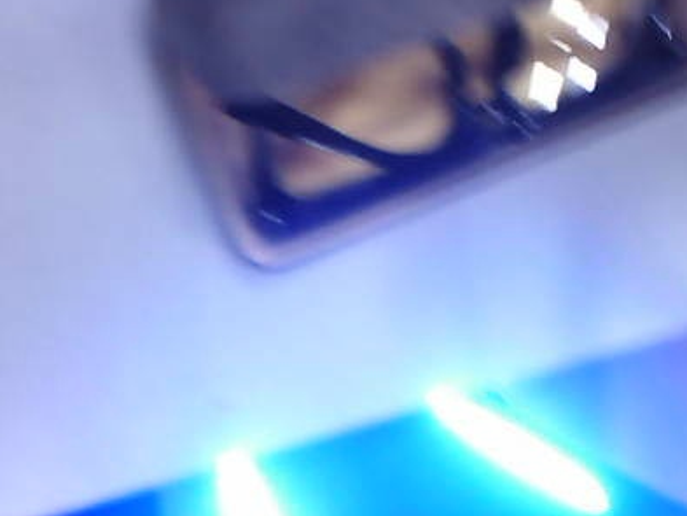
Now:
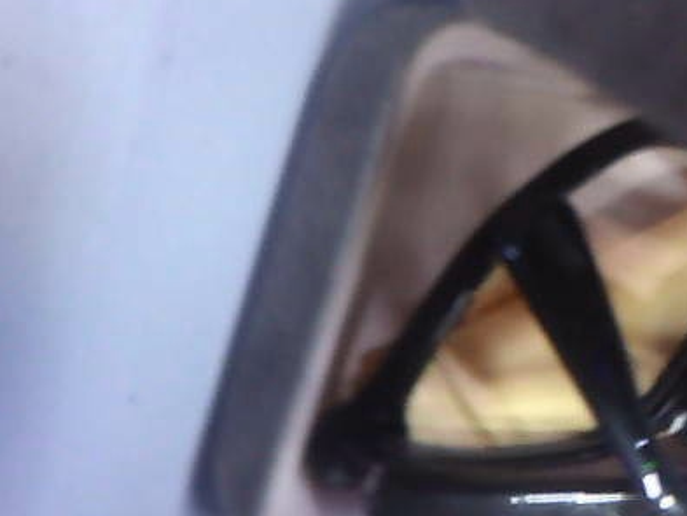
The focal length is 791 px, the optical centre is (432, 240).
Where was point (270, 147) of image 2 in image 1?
[141, 83]
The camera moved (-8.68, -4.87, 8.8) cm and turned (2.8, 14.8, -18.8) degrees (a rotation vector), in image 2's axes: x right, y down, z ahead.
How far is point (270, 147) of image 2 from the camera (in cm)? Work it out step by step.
Match in image 1: (141, 83)
Lens distortion: small
Without the rotation = (141, 83) rotated by (-2.8, -14.8, 18.8) degrees = (-39, -27)
Shift in x = -39 - 270 = -309 px
Pixels from centre = -39 - 432 = -471 px
Depth = (focal length · move right - pixels from centre · move ahead) / shift = (791 · (-8.68) - (-471) · 8.8) / (-309) = (-6865.88 - (-4144.8)) / (-309) = -2721.08 / (-309) = 8.8 cm
